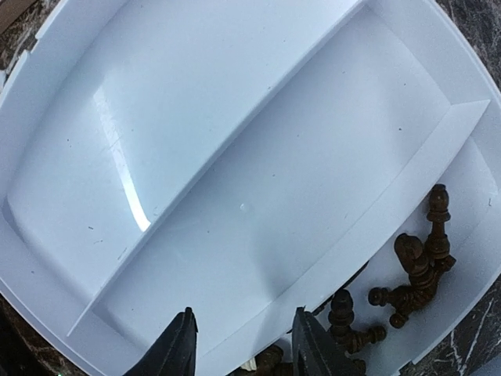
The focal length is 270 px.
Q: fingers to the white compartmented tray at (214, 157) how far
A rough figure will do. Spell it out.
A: eight centimetres
